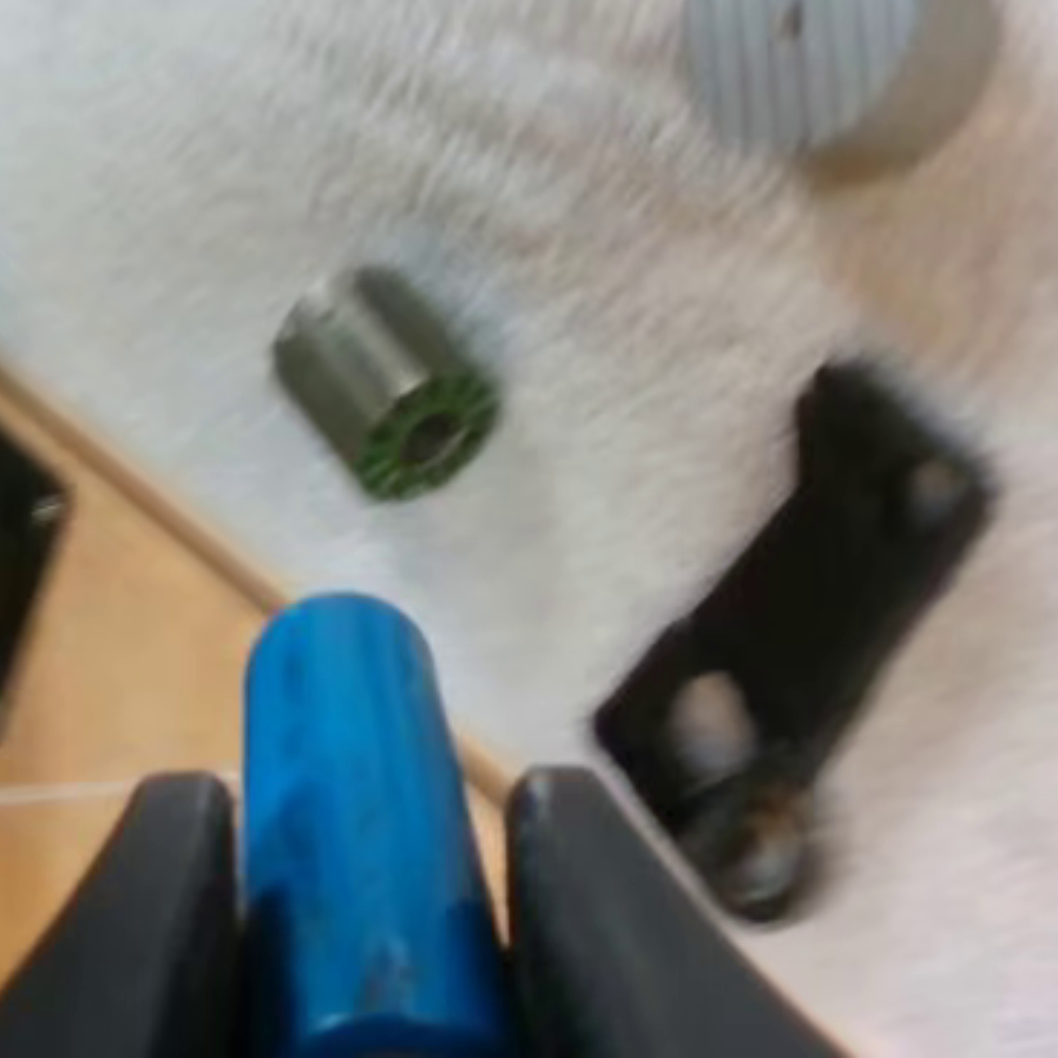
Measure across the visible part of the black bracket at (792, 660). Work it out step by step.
Actual span ≈ 9.3 cm
Opposite edges: (676, 840), (940, 432)
Apparent span = √((940 - 676)² + (840 - 432)²) = 486 px
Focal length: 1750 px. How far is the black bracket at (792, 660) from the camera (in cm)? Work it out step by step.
Depth = focal length · actual span / apparent span = 1750 · 9.3 / 486 = 33.5 cm
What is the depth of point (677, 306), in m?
0.37
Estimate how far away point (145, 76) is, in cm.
51.6
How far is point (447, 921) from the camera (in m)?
0.10
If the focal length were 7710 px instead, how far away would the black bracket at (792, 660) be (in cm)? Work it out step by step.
Depth = focal length · actual span / apparent span = 7710 · 9.3 / 486 = 147.5 cm
